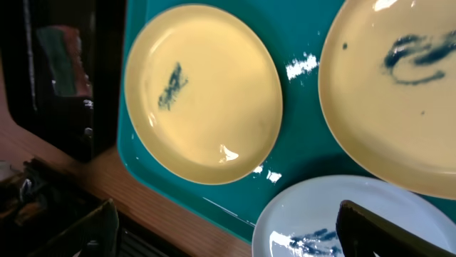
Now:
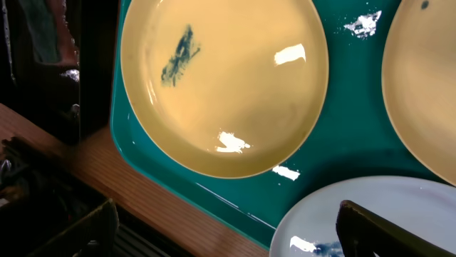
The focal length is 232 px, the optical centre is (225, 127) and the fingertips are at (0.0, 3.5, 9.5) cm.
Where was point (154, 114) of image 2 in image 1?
[154, 134]
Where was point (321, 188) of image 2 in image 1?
[288, 188]
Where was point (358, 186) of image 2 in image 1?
[317, 184]
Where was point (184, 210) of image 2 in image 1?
[181, 215]
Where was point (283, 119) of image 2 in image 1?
[254, 134]
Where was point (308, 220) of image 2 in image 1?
[283, 216]
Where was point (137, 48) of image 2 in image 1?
[138, 81]
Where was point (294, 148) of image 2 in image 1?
[264, 156]
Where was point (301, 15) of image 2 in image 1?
[261, 58]
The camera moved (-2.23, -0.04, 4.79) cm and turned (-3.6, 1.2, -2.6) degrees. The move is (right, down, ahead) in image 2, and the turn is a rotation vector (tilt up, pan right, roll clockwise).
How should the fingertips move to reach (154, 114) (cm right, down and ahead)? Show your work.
Match in image 1: (154, 134)
Lens distortion: small
Without the rotation = (154, 134) rotated by (3.6, -1.2, 2.6) degrees = (149, 116)
Shift in x = 149 - 154 = -5 px, too small to triangulate
Estimated depth ≈ 24.4 cm
Right of the camera = (x - centre x) * depth / focal length = (154 - 225) * 24.4 / 232 = -7.5 cm
Down from the camera = (y - centre y) * depth / focal length = (114 - 127) * 24.4 / 232 = -1.4 cm
Offset = (right, down, depth) - fingertips = (-7.5, -1.4, 24.4) - (0.0, 3.5, 9.5) = (-7.5, -4.9, 14.9) cm
Between the fingers? no
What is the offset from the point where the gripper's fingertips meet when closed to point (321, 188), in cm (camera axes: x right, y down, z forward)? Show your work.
Match in image 1: (288, 188)
Lens distortion: small
Without the rotation = (288, 188) rotated by (3.6, -1.2, 2.6) degrees = (279, 175)
Shift in x = 279 - 321 = -42 px
Pixels from centre = 279 - 225 = 54 px
Depth = (focal length * move right - pixels from centre * move ahead) / shift = (232 * (-2.23) - 54 * 4.79) / (-42) = (-517.36 - 258.66) / (-42) = -776.02 / (-42) = 18.5 cm
Right of the camera = (x - centre x) * depth / focal length = (321 - 225) * 18.5 / 232 = 7.7 cm
Down from the camera = (y - centre y) * depth / focal length = (188 - 127) * 18.5 / 232 = 4.9 cm
Offset = (right, down, depth) - fingertips = (7.7, 4.9, 18.5) - (0.0, 3.5, 9.5) = (7.7, 1.4, 9.0) cm
Between the fingers? no
